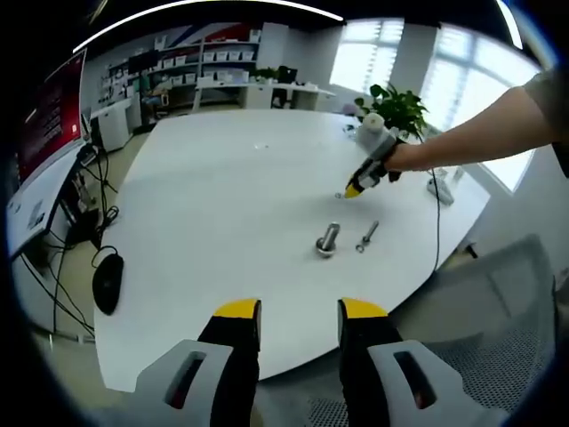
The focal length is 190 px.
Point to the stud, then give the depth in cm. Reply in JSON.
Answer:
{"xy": [328, 240], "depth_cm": 30.4}

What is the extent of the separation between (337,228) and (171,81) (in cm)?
587.2

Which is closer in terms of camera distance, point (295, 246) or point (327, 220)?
point (295, 246)

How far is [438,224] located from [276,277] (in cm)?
50.9

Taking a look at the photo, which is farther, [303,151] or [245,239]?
[303,151]

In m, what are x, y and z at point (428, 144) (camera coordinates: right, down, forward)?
(0.229, -0.126, 0.253)

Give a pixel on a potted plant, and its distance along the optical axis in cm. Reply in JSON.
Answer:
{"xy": [396, 107], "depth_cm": 73.7}

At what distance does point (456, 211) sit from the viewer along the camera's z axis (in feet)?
1.876

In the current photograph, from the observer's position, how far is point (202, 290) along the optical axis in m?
0.242

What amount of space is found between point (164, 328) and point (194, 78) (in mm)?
5751

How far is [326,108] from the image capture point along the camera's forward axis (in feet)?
9.895

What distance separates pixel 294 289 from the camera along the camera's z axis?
274mm

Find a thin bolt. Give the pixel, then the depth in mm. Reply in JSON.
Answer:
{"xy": [367, 236], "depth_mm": 360}

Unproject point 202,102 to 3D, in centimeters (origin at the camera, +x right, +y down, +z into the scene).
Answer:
(-257.7, -312.2, 401.3)

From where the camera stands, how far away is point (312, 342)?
0.218 metres

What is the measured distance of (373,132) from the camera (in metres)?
0.280

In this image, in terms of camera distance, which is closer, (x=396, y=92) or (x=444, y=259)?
(x=444, y=259)

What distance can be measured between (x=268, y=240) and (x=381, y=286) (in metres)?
0.222

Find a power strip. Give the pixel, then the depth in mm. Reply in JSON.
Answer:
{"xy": [441, 189], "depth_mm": 590}

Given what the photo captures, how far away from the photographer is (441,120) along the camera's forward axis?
1689 millimetres

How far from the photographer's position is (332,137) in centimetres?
80.0

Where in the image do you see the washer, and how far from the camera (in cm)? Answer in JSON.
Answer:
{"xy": [340, 195], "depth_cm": 47.0}

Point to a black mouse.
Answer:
(108, 280)
